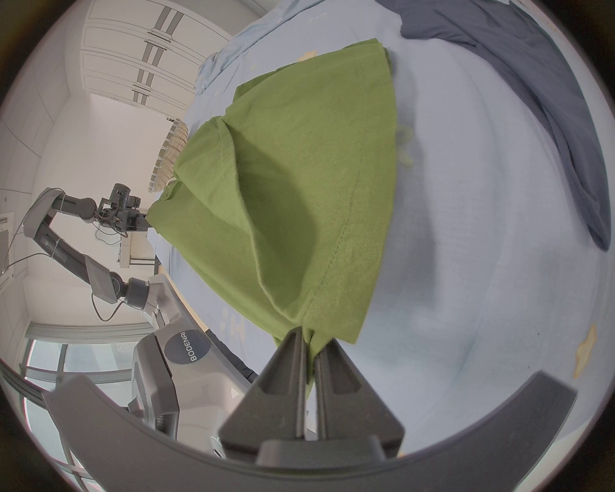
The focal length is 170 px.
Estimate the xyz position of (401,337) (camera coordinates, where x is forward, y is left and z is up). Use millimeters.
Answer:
(80, -54, -52)

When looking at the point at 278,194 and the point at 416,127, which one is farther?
the point at 278,194

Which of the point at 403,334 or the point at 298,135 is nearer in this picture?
the point at 403,334

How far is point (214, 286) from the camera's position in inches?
6.22

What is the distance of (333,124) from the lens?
0.358ft

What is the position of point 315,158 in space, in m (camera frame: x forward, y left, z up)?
(0.116, -0.006, 0.066)

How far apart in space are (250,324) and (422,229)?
0.164 m

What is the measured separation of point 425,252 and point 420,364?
6.4cm

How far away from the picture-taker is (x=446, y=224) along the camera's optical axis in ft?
0.242

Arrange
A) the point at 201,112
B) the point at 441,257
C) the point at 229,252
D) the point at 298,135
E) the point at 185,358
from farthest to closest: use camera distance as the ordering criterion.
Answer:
the point at 201,112 → the point at 185,358 → the point at 229,252 → the point at 298,135 → the point at 441,257

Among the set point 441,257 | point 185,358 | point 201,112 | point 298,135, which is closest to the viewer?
point 441,257

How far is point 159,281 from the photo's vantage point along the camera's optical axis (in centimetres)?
37.9

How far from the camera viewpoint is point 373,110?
9.4 centimetres

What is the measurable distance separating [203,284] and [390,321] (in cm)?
23.9

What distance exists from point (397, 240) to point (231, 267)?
138 mm

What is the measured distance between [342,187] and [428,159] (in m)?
0.058

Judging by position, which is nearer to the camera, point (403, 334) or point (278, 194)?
point (403, 334)

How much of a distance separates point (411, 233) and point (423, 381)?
0.290 feet

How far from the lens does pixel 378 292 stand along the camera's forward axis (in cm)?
9.2

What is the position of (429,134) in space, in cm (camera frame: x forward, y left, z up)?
(7.9, -7.9, 7.2)

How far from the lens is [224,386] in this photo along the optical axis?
15.6 centimetres

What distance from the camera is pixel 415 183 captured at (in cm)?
8.5

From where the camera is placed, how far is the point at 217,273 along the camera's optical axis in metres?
0.150
